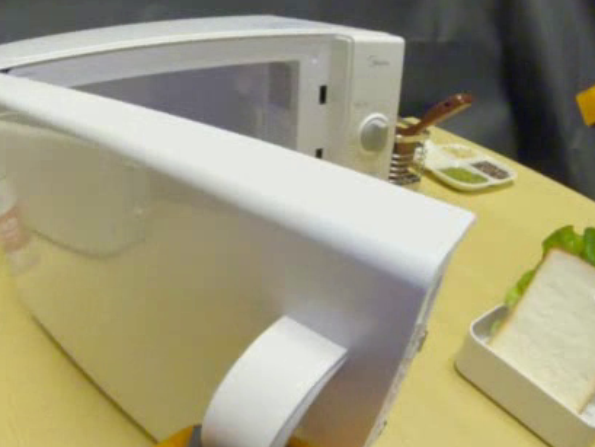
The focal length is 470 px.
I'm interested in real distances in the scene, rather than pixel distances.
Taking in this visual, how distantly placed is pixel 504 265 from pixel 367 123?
0.845 feet

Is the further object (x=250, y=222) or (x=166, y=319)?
(x=166, y=319)

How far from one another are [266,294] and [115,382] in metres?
0.200

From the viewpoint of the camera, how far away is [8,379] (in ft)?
1.065

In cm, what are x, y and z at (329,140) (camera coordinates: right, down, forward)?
(3.8, -10.7, 52.2)

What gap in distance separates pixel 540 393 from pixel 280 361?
29.6 centimetres

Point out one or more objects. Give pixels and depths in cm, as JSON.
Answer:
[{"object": "microwave door", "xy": [211, 287], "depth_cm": 14.8}, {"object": "white door handle", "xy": [261, 398], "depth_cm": 11.0}]

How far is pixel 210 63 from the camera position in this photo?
38.5 centimetres

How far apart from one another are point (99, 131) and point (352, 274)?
0.369ft

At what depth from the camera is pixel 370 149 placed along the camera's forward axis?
53.2 centimetres

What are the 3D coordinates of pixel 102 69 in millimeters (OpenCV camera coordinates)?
(-151, -141, 328)

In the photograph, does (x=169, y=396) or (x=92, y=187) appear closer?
(x=92, y=187)

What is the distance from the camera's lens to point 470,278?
19.99 inches

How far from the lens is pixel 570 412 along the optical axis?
0.284m

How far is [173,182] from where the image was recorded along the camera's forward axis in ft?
0.451

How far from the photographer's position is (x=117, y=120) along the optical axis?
0.536 ft

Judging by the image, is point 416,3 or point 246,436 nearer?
point 246,436

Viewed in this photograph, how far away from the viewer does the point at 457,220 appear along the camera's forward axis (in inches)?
4.35
